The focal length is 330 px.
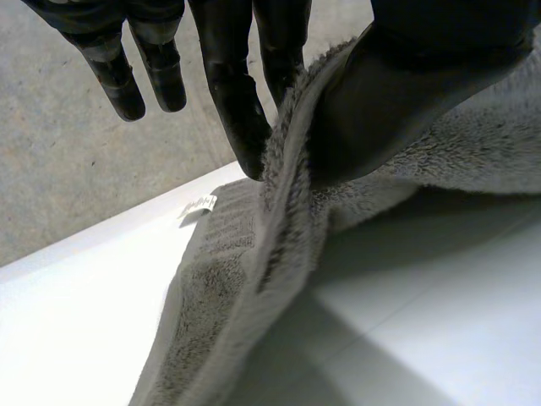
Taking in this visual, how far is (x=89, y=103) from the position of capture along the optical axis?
1.823 ft

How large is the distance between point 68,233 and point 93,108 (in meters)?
0.221

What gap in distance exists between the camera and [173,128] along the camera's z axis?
619 mm

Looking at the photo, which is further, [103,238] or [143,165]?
[143,165]

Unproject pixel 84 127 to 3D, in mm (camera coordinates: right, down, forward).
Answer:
(-317, -134, 560)

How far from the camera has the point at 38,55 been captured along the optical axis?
51.5 cm

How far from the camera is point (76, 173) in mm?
569

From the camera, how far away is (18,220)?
1.797 feet

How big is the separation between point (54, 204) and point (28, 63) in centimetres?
22.6

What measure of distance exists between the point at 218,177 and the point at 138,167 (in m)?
0.150

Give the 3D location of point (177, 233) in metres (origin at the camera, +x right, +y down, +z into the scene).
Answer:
(-0.110, 0.033, 0.388)

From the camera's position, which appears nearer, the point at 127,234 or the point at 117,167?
the point at 127,234

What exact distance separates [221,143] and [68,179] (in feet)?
0.909

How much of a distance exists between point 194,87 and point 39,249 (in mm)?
396

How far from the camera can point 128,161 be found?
59.8 centimetres

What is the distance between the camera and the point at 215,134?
0.652 meters

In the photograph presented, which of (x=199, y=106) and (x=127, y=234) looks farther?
(x=199, y=106)

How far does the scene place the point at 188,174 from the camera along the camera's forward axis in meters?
0.646

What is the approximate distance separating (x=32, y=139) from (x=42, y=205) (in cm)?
11.0

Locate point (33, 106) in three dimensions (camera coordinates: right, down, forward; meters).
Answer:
(-0.380, -0.159, 0.525)

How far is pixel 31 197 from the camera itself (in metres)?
0.549
